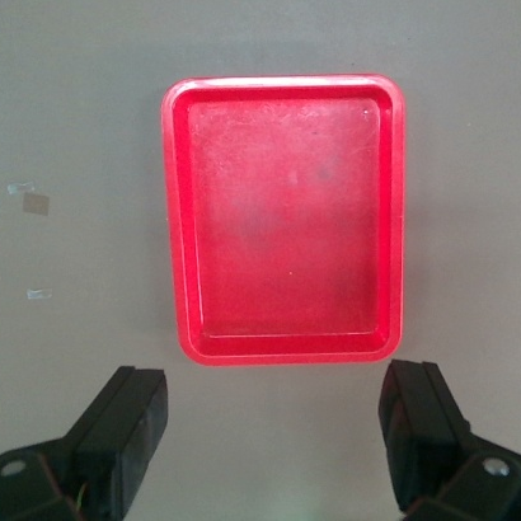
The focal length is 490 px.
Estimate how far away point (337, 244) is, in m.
0.585
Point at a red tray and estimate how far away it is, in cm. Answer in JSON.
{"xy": [285, 165], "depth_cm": 56.7}
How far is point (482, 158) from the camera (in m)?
0.569
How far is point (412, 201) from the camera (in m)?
0.578
